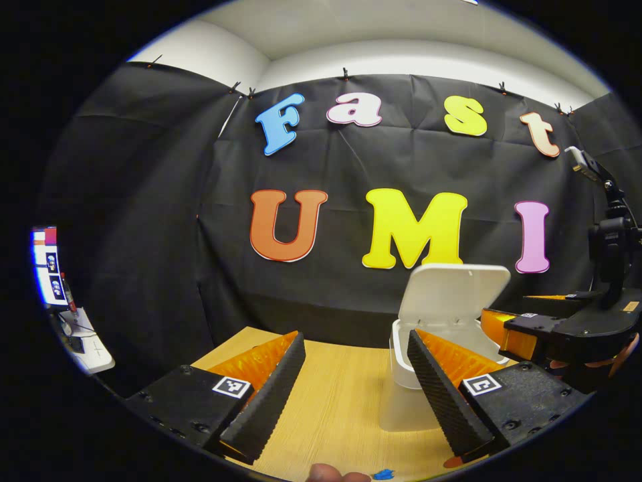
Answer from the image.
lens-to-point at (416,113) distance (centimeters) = 63
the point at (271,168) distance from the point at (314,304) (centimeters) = 58
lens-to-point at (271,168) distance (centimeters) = 77
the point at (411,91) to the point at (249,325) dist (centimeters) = 128
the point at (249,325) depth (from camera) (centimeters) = 76
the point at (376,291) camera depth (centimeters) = 64
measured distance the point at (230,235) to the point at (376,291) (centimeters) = 58
